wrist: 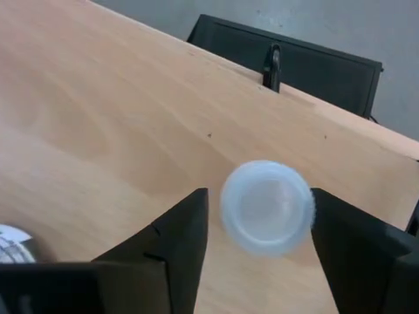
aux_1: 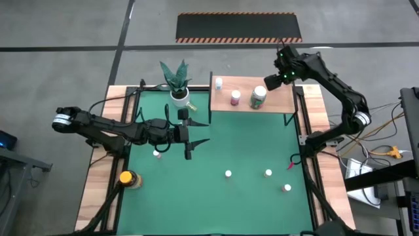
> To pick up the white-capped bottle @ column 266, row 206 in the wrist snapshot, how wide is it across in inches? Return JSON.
{"answer_in": 1.3}
